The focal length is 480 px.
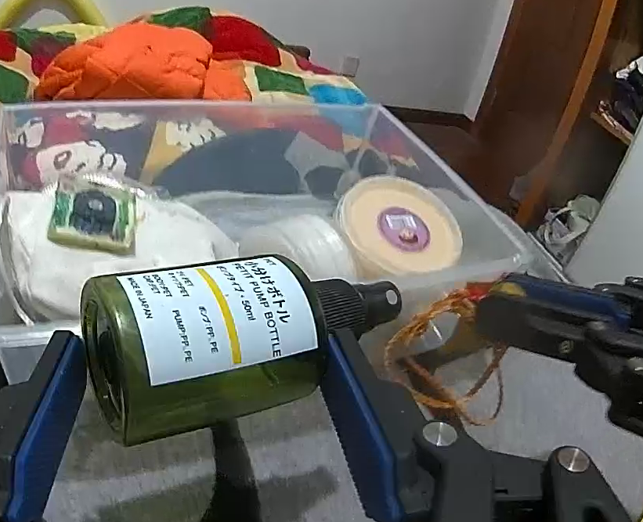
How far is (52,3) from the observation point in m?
1.31

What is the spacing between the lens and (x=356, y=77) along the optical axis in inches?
84.89

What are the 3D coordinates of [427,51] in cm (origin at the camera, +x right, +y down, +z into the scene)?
(57.5, -102.0, 222.3)

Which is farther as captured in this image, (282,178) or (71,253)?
(282,178)

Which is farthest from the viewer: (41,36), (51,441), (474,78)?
(474,78)

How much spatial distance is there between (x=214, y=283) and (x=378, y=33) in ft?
7.27

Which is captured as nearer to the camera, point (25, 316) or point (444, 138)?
point (25, 316)

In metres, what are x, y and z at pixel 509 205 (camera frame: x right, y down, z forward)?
(0.854, -0.226, 2.037)

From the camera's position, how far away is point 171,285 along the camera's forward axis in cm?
9.9

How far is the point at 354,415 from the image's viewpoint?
0.306ft

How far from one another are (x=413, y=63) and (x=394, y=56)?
13.7 centimetres

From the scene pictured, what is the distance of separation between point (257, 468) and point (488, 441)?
12.8 cm

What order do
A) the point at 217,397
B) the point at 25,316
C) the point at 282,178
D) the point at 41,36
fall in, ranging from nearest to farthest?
the point at 217,397 → the point at 25,316 → the point at 282,178 → the point at 41,36

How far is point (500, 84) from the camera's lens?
7.638 ft

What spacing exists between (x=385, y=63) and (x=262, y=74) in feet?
5.04

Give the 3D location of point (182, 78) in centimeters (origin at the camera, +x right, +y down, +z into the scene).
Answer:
(-13.9, -18.9, 45.7)

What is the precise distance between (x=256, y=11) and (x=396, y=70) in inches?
31.97

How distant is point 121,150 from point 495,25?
8.432 feet

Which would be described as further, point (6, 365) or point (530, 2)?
point (530, 2)

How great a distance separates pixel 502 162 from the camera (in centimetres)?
239.2

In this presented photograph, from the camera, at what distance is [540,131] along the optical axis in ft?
6.99

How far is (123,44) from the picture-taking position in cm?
47.5

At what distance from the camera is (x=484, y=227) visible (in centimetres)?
26.7
